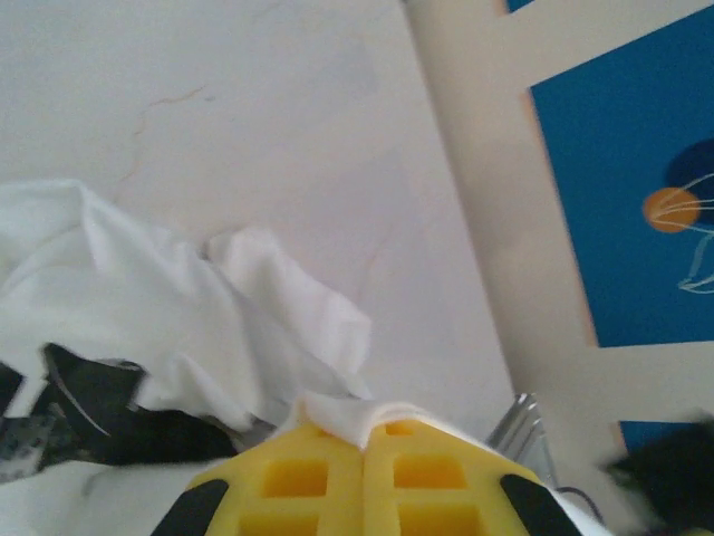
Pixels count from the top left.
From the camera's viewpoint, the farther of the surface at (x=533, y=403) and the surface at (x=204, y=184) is the surface at (x=533, y=403).
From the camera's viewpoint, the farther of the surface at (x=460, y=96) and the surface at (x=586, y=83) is the surface at (x=460, y=96).
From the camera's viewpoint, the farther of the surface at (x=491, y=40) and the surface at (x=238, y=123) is the surface at (x=491, y=40).
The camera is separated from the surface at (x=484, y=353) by 65.8 centimeters.
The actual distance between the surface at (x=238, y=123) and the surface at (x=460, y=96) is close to 44.9 centimeters.
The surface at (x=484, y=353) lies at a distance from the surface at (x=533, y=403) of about 18.3 centimeters.
